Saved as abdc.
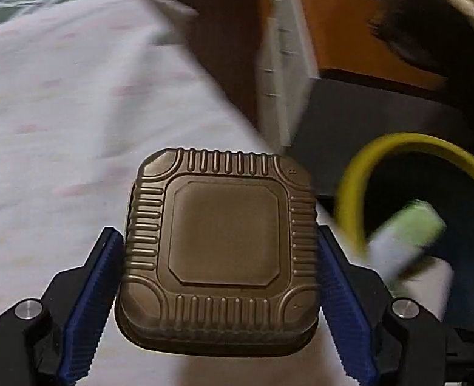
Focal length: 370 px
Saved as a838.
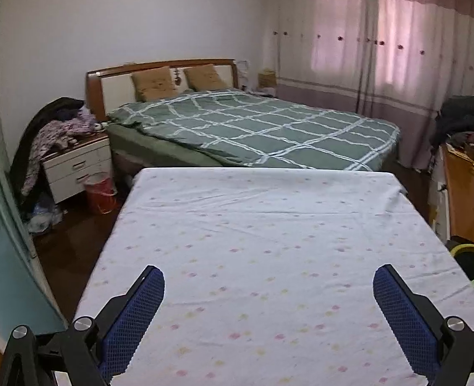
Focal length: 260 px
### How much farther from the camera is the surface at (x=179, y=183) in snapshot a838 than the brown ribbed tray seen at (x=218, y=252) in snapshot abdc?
45.1 cm

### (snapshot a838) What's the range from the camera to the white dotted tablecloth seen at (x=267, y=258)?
Approx. 37.1 cm

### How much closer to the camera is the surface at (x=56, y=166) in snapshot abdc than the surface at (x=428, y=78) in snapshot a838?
190.4 cm

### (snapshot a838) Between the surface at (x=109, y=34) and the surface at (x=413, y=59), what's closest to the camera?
The surface at (x=109, y=34)

